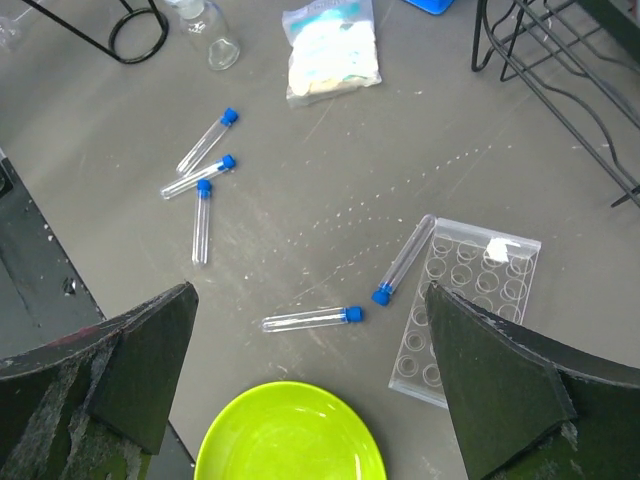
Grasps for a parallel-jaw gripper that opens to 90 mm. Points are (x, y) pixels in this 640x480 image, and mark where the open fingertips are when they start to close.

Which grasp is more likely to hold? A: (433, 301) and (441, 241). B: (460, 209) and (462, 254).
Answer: B

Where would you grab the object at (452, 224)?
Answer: [[454, 247], [458, 214]]

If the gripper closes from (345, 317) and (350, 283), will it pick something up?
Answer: No

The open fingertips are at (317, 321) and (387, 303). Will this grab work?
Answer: No

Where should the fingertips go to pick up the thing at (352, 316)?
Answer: [[350, 335], [354, 293]]

